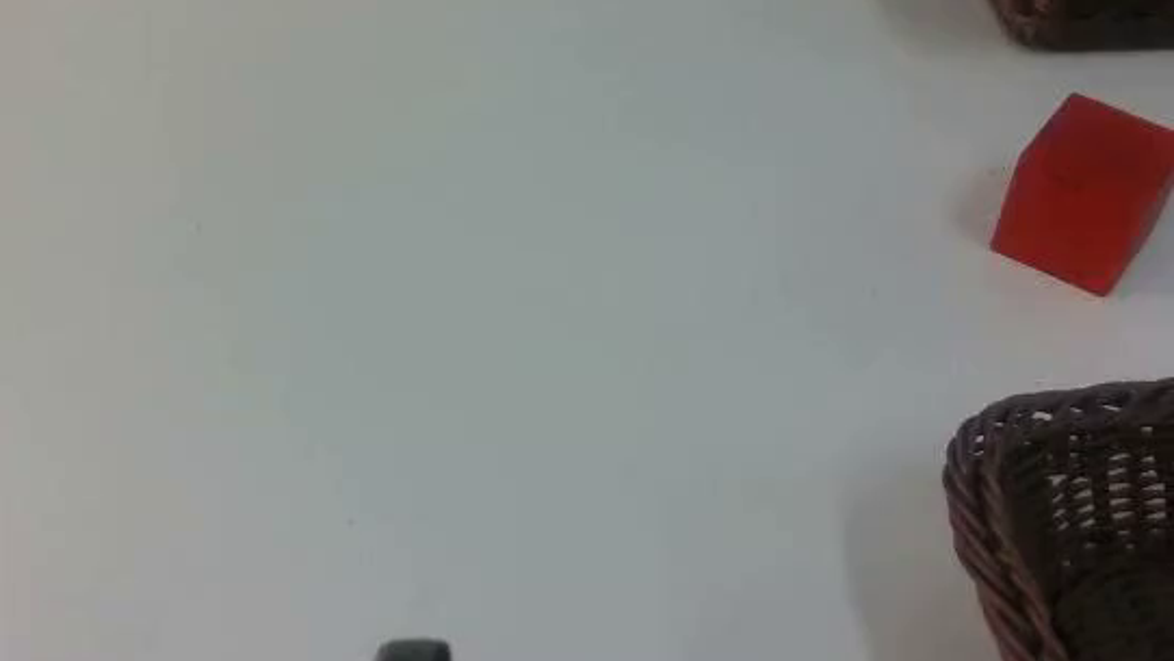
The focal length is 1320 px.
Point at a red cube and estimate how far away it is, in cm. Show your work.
Position in the image: (1090, 187)
Endpoints: (1051, 274), (1121, 111)
Size in the image = sqrt((1121 - 1051)**2 + (274 - 111)**2) = 177 px
True size ~ 6.7 cm
Depth = focal length * true size / size in the image = 1320 * 6.7 / 177 = 50.0 cm
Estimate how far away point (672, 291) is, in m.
0.540
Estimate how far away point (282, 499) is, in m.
0.484
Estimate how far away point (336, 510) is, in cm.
47.9
